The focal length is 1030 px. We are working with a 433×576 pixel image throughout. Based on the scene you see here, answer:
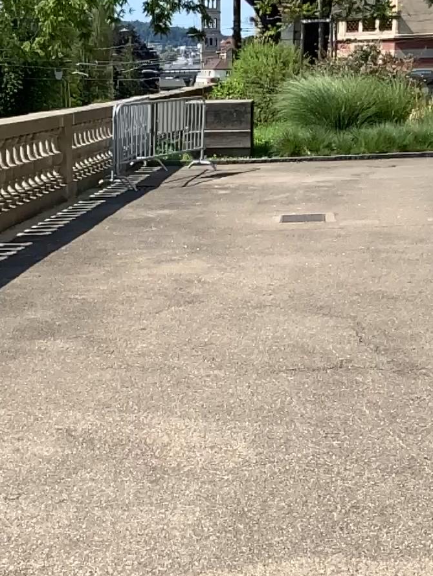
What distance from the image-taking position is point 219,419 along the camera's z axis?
4.58 m

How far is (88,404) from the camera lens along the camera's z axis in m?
4.90

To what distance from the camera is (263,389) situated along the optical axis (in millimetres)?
4904

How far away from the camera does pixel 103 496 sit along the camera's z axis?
3.84 m

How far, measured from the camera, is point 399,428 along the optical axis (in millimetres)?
4346
